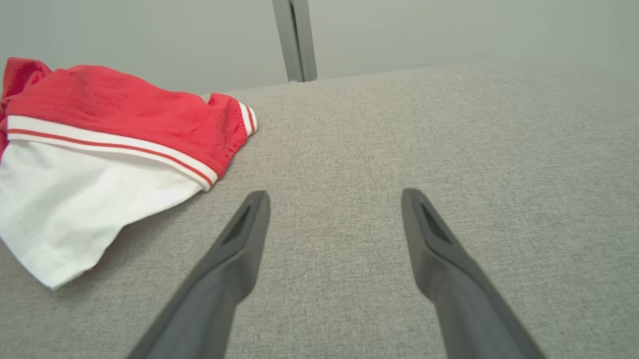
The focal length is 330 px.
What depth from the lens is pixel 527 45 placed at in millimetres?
733

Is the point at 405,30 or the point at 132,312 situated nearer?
the point at 132,312

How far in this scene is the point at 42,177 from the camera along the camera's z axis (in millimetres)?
231

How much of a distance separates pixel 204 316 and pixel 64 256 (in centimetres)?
20.0

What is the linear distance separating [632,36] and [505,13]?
30.1 centimetres

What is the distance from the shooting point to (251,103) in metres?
0.412

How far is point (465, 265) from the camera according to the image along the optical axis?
0.076 meters

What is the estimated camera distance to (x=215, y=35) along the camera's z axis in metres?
0.748

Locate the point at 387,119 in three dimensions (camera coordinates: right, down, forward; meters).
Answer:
(0.068, -0.059, 0.331)

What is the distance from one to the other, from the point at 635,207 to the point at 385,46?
63.0 cm

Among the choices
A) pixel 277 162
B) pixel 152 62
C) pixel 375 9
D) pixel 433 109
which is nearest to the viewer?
pixel 277 162

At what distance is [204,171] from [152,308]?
0.108 m

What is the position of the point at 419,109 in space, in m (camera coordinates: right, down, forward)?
(0.103, -0.072, 0.342)

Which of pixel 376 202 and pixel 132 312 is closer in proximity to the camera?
pixel 132 312

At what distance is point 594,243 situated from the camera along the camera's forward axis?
0.199 metres

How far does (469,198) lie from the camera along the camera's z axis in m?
0.236

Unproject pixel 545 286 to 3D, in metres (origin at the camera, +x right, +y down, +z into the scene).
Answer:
(0.126, 0.060, 0.184)

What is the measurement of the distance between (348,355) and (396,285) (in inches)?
1.86

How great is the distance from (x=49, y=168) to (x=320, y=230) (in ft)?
0.648

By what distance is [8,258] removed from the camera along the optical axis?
245 millimetres

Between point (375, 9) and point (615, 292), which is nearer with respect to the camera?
point (615, 292)

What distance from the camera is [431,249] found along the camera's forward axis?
0.269 feet

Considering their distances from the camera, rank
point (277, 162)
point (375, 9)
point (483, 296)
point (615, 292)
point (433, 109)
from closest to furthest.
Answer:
point (483, 296) < point (615, 292) < point (277, 162) < point (433, 109) < point (375, 9)
